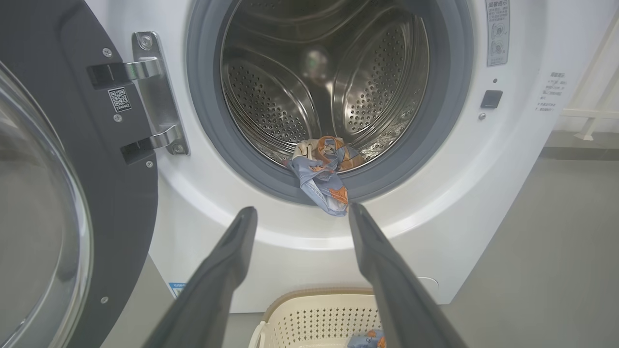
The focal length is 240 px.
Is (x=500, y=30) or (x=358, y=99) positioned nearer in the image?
(x=500, y=30)

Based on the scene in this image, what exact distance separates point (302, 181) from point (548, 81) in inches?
12.02

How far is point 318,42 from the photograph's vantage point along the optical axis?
584 mm

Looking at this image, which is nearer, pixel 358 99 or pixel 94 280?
pixel 94 280

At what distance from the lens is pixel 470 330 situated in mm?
492

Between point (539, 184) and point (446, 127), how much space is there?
1.176 meters

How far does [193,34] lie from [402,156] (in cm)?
30.8

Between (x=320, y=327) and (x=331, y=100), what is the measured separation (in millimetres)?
537

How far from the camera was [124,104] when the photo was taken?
225 millimetres

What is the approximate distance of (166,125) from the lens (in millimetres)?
290

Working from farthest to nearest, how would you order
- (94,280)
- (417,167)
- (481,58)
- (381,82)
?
(381,82) > (417,167) > (481,58) > (94,280)

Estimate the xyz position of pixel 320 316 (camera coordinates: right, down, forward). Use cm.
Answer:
(2.1, 26.8, 43.1)

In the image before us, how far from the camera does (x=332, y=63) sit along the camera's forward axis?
0.607 metres

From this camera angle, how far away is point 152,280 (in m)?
0.486

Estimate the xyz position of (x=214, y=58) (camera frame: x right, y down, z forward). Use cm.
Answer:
(-10.6, -12.9, 26.8)

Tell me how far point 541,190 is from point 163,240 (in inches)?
57.16

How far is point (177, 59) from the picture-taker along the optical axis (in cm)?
26.3

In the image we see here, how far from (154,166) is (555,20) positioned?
0.445m

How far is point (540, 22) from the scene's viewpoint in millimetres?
233

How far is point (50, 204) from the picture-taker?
20.1cm

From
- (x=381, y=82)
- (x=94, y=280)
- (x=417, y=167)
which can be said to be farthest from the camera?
(x=381, y=82)

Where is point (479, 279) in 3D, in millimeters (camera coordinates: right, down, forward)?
(453, 282, 608)

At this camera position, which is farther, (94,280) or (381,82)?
(381,82)
